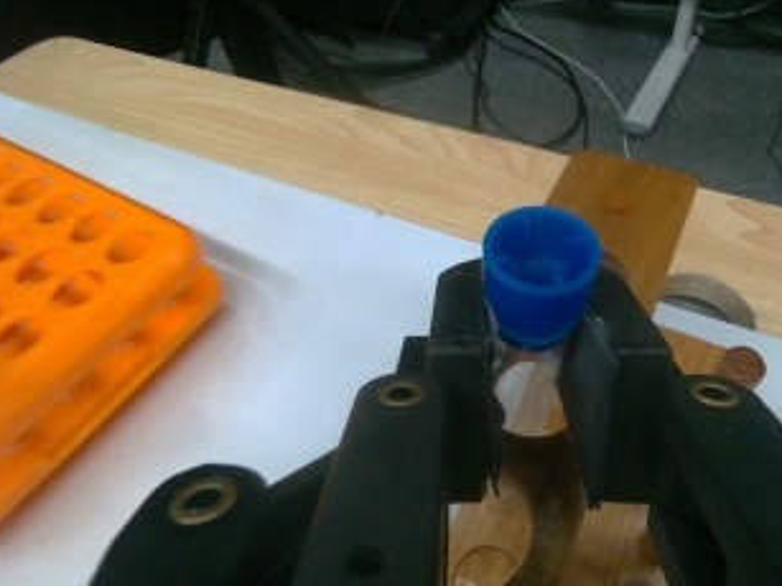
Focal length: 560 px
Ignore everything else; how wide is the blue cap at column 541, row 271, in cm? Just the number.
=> 1.4
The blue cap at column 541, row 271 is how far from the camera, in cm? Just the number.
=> 7.9
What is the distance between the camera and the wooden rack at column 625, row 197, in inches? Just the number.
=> 5.7
